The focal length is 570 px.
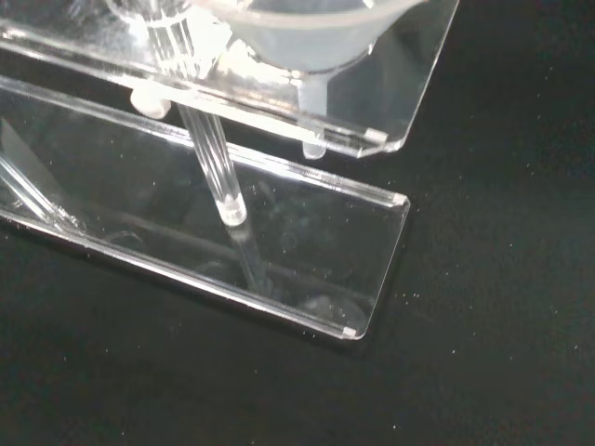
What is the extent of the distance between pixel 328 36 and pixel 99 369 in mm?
245

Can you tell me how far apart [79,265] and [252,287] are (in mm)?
108

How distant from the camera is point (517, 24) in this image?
416 mm

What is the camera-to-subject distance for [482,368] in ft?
0.998

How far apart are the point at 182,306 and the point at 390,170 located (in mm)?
154

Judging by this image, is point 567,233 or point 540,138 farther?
point 540,138

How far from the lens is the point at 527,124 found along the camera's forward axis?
0.375 metres

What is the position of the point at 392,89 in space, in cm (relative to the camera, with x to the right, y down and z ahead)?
(2.8, -4.0, 17.1)

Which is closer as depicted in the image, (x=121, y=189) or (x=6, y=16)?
(x=6, y=16)

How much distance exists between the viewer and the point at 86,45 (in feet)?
0.614

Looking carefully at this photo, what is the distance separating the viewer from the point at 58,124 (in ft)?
1.301

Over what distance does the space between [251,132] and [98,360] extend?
0.173 meters

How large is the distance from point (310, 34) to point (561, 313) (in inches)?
9.62

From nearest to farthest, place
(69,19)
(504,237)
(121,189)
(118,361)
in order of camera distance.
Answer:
1. (69,19)
2. (118,361)
3. (504,237)
4. (121,189)

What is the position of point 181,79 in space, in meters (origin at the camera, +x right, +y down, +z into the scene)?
(-0.038, -0.046, 0.183)

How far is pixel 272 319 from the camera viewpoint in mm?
323

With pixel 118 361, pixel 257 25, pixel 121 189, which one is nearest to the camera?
pixel 257 25

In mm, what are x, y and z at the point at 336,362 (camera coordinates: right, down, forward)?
(20, 76, 310)

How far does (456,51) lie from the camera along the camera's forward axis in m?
0.408

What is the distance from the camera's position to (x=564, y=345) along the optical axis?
1.009 feet

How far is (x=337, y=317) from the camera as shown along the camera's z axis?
1.049 feet

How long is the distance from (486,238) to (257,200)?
0.463 ft
